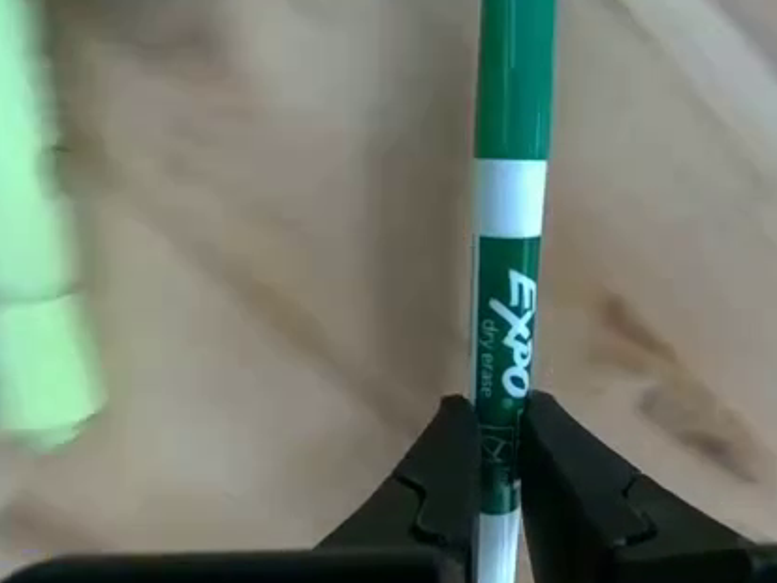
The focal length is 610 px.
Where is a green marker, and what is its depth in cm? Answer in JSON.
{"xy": [514, 106], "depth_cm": 9.0}
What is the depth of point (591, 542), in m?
0.063
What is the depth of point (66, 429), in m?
0.116
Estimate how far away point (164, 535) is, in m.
0.138
